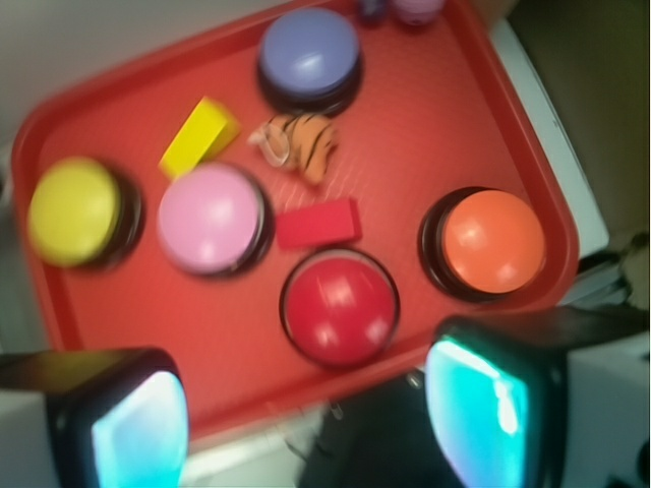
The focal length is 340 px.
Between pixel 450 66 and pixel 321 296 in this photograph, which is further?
pixel 450 66

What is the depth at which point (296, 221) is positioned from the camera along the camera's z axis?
0.249 metres

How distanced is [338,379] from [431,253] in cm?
11.4

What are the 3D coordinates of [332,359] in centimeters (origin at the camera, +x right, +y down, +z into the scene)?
(1.5, 7.4, 22.5)

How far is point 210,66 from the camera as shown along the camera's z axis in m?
0.274

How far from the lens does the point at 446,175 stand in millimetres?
263

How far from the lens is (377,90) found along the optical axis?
10.58 inches

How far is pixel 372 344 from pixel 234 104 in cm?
21.4

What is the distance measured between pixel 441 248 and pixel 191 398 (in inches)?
8.52

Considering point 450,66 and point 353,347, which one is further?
point 450,66

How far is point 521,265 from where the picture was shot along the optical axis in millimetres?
219

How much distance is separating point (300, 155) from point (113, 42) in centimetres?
20.4

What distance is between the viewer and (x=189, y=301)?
25.8cm

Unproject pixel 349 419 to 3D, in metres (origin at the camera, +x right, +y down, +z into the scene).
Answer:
(0.029, 0.124, 0.239)

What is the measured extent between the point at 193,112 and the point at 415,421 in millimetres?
278

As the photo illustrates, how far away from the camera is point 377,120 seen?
26.7 centimetres

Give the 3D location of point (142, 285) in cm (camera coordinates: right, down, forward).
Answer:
(-13.1, 2.9, 26.0)

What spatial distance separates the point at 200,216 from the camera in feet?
0.763

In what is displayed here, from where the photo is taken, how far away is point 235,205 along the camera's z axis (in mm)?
233

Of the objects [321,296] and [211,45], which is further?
[211,45]

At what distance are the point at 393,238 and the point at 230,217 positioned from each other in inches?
4.84
